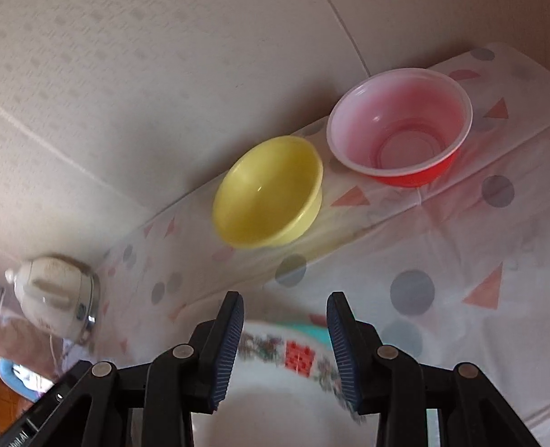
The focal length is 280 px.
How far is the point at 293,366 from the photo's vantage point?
0.158 metres

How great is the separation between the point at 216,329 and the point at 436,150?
21.8cm

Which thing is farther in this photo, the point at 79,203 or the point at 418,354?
the point at 79,203

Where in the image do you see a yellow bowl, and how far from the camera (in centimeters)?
(267, 192), 28.6 centimeters

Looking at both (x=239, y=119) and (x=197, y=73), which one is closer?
(x=197, y=73)

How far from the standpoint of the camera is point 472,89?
20.2 centimetres

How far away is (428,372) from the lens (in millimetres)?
66

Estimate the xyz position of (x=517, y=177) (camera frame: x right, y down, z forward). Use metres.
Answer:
(0.182, -0.035, 0.148)

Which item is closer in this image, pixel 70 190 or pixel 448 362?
pixel 448 362

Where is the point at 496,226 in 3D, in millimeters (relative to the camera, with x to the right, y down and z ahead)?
(153, 2, 148)

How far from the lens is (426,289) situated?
0.163 metres

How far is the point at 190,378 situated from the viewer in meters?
0.067

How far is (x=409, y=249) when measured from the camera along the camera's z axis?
183 millimetres

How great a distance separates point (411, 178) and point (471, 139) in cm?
8.6

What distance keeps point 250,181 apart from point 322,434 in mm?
237

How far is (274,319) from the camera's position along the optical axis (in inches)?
8.66

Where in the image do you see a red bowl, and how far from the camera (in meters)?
(400,130), 0.230 meters

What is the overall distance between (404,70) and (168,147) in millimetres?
299

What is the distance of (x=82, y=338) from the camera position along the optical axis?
1.347ft
